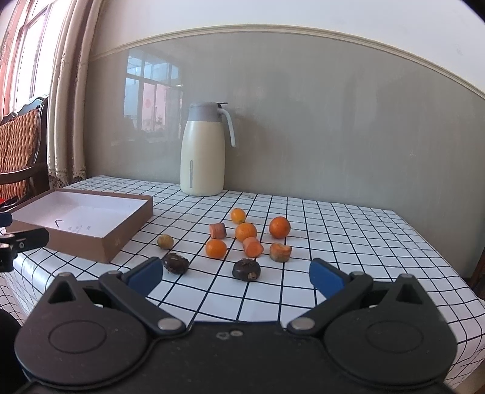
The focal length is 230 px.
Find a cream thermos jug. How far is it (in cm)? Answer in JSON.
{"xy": [202, 158], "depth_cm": 61.6}
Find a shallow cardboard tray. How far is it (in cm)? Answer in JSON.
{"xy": [88, 225], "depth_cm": 41.1}
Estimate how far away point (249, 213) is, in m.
0.56
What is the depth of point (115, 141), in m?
0.79
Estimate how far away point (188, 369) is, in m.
0.04
